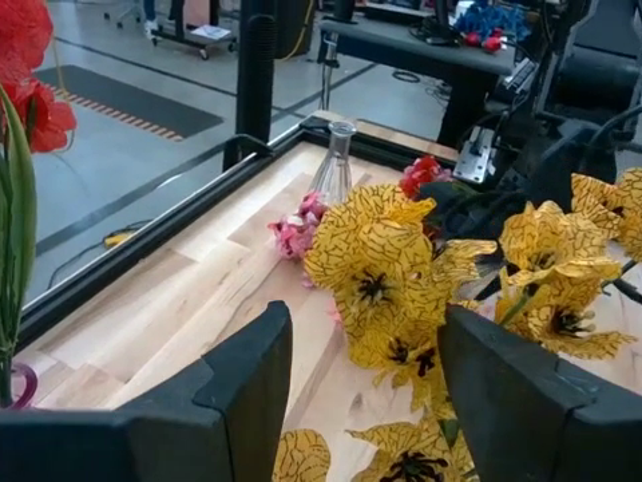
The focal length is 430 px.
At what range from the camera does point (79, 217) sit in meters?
1.943

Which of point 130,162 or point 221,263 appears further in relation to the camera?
point 130,162

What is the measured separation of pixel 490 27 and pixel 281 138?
66.6 centimetres

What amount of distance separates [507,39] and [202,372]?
1.274 m

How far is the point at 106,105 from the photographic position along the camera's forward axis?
296.0cm

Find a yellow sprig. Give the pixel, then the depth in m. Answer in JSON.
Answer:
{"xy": [391, 255], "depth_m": 0.110}

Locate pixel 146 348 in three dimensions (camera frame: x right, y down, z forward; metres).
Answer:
(-0.158, 0.098, 0.392)

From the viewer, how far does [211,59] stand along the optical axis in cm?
415.1

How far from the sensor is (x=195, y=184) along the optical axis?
2329 mm

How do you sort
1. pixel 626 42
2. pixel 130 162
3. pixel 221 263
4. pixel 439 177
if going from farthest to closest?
pixel 130 162 → pixel 439 177 → pixel 221 263 → pixel 626 42

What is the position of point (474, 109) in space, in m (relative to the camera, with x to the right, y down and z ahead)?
(0.355, -0.306, 1.002)

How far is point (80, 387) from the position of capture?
1.153 ft

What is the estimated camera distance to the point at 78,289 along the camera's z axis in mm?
420

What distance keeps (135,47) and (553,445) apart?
15.731 ft

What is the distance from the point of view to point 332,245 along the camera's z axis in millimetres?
115

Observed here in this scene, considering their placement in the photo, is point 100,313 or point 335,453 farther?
point 100,313

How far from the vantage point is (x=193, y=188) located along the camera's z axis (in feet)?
7.500

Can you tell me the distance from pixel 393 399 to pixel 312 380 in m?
0.075
